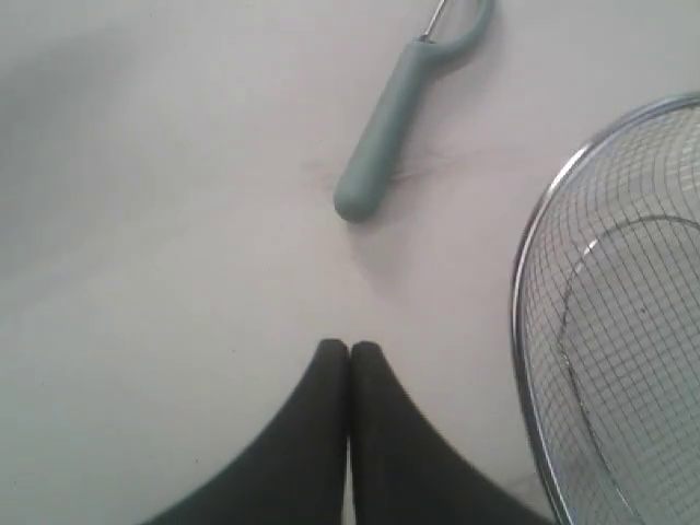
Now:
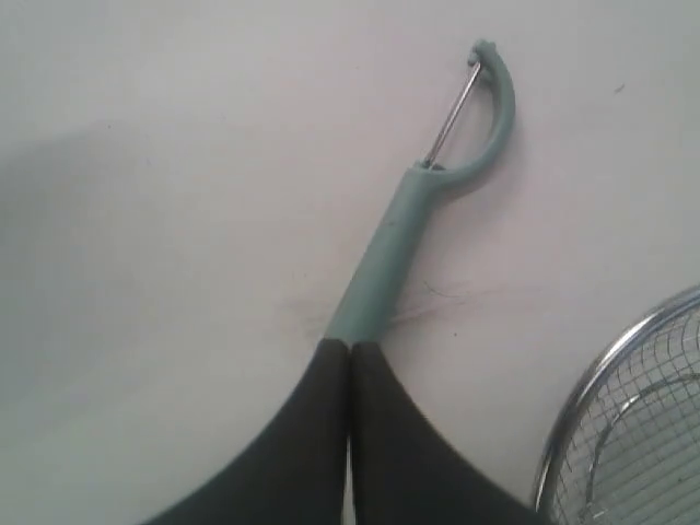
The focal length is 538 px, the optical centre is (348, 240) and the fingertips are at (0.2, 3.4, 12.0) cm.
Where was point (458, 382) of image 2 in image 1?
[452, 230]
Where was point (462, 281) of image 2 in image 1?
[455, 144]
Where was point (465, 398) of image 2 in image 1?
[457, 244]
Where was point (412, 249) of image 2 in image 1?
[412, 113]
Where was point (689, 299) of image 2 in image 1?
[634, 117]
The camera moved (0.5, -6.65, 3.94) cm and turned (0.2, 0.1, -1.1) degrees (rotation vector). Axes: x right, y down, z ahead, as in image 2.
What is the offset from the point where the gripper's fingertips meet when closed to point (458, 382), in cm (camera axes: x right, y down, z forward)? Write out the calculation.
Same point in image 1: (452, 230)
Lens distortion: small
Without the rotation = (452, 230) rotated by (-0.2, -0.1, 1.1) degrees = (451, 234)
Disparity in y = 234 − 382 = -148 px
Pixels from centre = 234 − 240 = -6 px
Depth = (focal length × move down − pixels from centre × move ahead) ÷ disparity = (538 × (-6.65) − (-6) × 3.94) ÷ (-148) = (-3577.7 − (-23.64)) ÷ (-148) = -3554.06 ÷ (-148) = 24.0 cm
Right of the camera = (x − centre x) × depth ÷ focal length = (458 − 348) × 24.0 ÷ 538 = 4.9 cm
Down from the camera = (y − centre y) × depth ÷ focal length = (382 − 240) × 24.0 ÷ 538 = 6.3 cm
Offset = (right, down, depth) − fingertips = (4.9, 6.3, 24.0) − (0.2, 3.4, 12.0) = (4.7, 2.9, 12.0) cm
Between the fingers? no
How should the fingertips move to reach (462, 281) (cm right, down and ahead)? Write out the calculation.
Same point in image 1: (455, 144)
Lens distortion: small
Without the rotation = (455, 144) rotated by (-0.2, -0.1, 1.1) degrees = (456, 148)
Disparity in y = 148 − 281 = -133 px
Pixels from centre = 148 − 240 = -92 px
Depth = (focal length × move down − pixels from centre × move ahead) ÷ disparity = (538 × (-6.65) − (-92) × 3.94) ÷ (-133) = (-3577.7 − (-362.48)) ÷ (-133) = -3215.22 ÷ (-133) = 24.2 cm
Right of the camera = (x − centre x) × depth ÷ focal length = (462 − 348) × 24.2 ÷ 538 = 5.1 cm
Down from the camera = (y − centre y) × depth ÷ focal length = (281 − 240) × 24.2 ÷ 538 = 1.8 cm
Offset = (right, down, depth) − fingertips = (5.1, 1.8, 24.2) − (0.2, 3.4, 12.0) = (4.9, -1.6, 12.2) cm
Between the fingers? no
